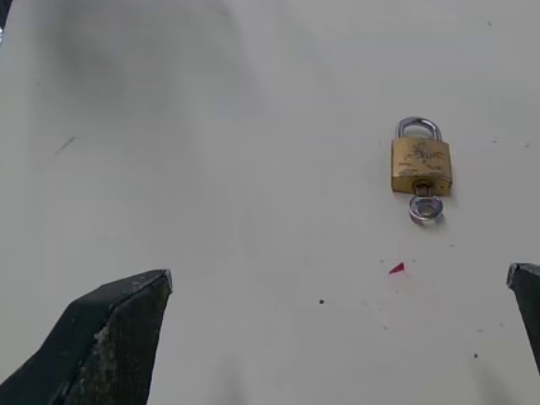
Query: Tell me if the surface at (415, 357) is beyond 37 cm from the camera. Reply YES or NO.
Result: NO
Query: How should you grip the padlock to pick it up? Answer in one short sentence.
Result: Close your fingers on opposite sides of its solid body, keeping clear of the key.
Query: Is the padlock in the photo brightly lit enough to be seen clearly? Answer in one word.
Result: Yes
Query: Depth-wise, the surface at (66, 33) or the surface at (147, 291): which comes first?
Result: surface at (147, 291)
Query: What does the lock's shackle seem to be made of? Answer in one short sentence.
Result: It seems to be made of shiny, silver-coloured metal.
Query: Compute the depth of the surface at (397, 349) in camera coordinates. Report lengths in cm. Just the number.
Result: 17.0
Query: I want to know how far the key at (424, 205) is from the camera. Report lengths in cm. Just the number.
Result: 20.0
